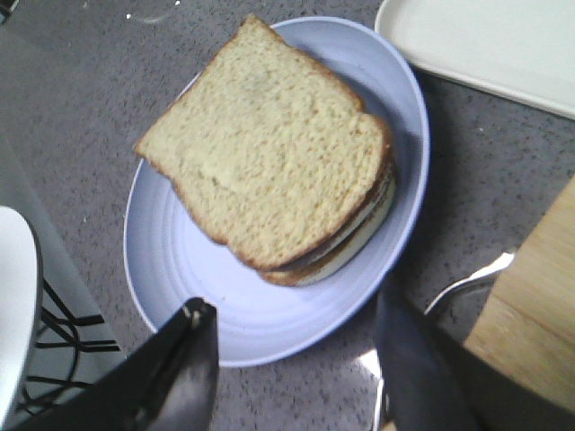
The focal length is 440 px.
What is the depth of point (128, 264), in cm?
30.7
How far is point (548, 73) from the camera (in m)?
0.215
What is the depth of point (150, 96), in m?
0.422
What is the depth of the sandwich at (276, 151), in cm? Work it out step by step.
Physical size ≈ 10.4 cm
Edges: (206, 232), (340, 79)
Size in the image = √((340 − 206)² + (232 − 79)²) = 203 px
Depth = focal length × physical size ÷ size in the image = 440 × 10.4 ÷ 203 = 22.5 cm
